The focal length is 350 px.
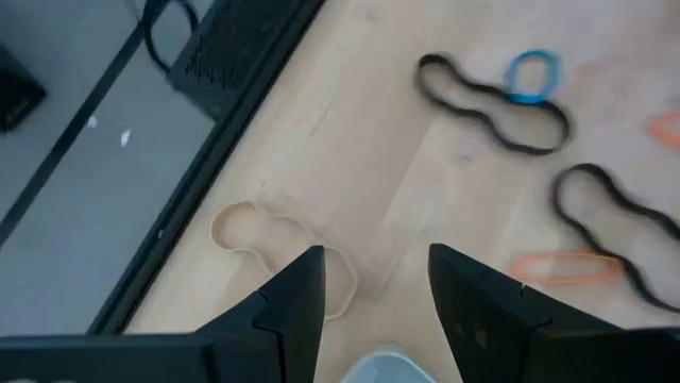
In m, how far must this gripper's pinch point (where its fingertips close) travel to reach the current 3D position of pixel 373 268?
0.184

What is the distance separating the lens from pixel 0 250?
4.137 feet

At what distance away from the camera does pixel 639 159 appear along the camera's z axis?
280mm

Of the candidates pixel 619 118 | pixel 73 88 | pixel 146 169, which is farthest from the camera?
pixel 73 88

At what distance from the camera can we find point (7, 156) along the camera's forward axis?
135.9cm

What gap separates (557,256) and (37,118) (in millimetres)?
1828

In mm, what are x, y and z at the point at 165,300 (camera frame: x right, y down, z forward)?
(-157, 93, 302)

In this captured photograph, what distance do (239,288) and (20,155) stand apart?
1.611m

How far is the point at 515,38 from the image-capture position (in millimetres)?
315

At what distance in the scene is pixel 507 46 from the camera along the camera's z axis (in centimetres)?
31.5

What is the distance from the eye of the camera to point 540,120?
29.7 centimetres

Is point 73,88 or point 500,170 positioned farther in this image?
point 73,88

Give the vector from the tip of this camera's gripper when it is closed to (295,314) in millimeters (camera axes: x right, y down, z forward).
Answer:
(-19, 4, -42)

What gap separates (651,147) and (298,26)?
1.076ft

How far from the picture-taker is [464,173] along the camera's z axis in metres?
0.295

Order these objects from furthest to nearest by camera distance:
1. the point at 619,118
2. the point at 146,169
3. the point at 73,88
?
the point at 73,88
the point at 146,169
the point at 619,118

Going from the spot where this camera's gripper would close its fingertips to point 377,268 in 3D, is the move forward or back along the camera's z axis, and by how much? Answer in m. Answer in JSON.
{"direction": "forward", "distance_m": 0.178}

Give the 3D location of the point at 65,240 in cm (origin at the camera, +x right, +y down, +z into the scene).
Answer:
(-101.8, 16.8, 124.7)

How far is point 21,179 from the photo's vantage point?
52.38 inches

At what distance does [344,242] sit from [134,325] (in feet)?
0.655

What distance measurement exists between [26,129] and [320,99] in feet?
5.412

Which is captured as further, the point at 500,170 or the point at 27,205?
the point at 27,205

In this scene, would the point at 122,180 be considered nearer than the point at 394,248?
No

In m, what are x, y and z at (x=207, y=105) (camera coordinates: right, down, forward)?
(-0.129, -0.085, 0.327)

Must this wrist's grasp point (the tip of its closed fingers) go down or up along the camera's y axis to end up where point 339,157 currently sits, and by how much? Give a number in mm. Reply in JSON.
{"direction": "up", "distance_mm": 52}

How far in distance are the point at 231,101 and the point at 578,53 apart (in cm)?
31.7

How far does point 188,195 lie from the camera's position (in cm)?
30.4
